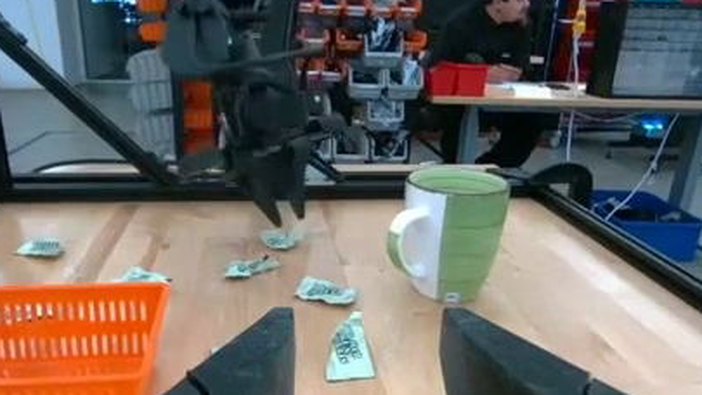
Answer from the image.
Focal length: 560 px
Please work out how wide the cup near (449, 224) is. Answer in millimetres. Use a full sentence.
Measured across, the cup near (449, 224) comes to 89 mm.
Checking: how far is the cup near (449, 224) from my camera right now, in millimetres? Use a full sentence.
In camera coordinates, the cup near (449, 224) has a depth of 454 mm.
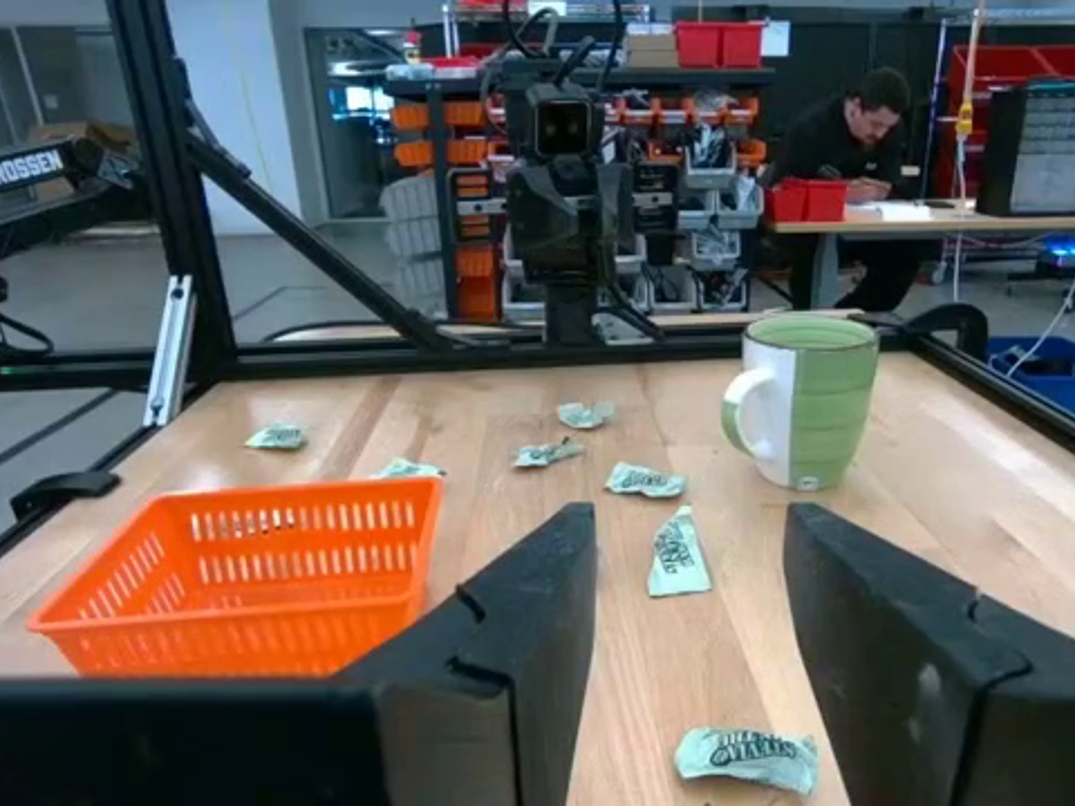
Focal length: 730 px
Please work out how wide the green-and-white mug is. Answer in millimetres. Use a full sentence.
Measured across, the green-and-white mug comes to 91 mm.
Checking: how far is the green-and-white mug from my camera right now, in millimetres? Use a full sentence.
In camera coordinates, the green-and-white mug has a depth of 454 mm.
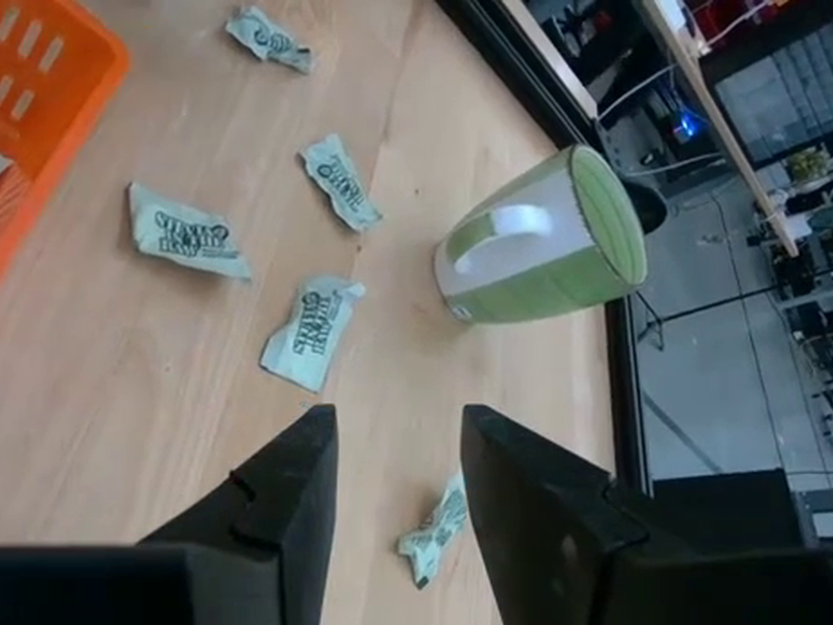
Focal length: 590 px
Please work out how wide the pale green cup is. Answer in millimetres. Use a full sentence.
Measured across, the pale green cup comes to 79 mm.
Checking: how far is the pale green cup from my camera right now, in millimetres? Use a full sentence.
In camera coordinates, the pale green cup has a depth of 307 mm.
